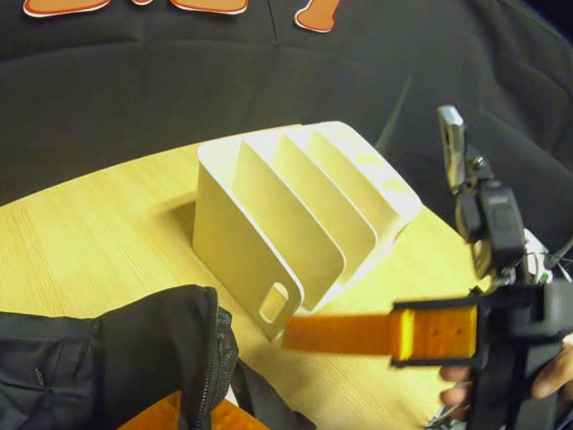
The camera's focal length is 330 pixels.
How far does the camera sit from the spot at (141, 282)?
Around 43.3 cm.

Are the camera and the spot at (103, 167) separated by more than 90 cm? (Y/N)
N.

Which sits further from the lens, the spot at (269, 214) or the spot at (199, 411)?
The spot at (269, 214).

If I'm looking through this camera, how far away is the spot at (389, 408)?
Around 40.7 cm.

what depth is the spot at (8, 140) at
Around 36.6 cm.

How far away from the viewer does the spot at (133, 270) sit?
Around 44.4 cm.

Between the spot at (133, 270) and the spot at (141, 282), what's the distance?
Around 2.9 cm.

